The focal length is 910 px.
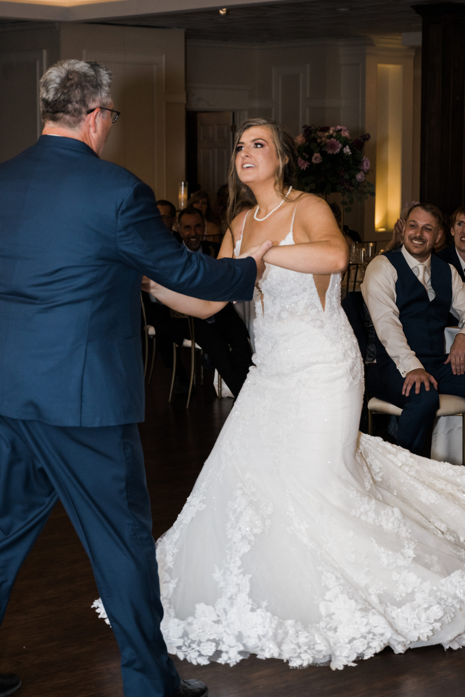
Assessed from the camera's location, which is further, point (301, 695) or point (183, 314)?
point (183, 314)

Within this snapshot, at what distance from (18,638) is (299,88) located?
10234 mm

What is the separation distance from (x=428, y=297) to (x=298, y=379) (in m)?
1.60

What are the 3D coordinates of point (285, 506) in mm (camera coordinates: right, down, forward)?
(171, 513, 2954)

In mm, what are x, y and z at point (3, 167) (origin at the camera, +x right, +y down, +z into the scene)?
(-561, -445, 2235)

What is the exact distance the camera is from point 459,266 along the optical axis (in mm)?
5296

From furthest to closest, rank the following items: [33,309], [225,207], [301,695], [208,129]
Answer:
[208,129]
[225,207]
[301,695]
[33,309]

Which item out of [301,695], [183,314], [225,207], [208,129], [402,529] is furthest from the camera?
[208,129]

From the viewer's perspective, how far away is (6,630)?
9.67ft

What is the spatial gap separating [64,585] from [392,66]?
33.6 ft

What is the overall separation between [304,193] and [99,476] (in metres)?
1.37

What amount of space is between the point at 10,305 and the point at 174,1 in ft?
24.1

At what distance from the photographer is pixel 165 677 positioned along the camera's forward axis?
2.36 m

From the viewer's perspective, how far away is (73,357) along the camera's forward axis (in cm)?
215

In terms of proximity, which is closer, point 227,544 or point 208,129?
point 227,544

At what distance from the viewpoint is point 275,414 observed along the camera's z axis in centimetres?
310

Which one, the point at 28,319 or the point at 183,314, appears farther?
the point at 183,314

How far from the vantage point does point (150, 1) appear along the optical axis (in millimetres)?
8912

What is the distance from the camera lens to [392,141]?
12.3 meters

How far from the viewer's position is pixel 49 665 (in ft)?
8.91

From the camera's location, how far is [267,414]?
3.11 meters

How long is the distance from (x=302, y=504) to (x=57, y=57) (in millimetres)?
8077

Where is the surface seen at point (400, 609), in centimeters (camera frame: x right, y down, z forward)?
(51, 80, 280)
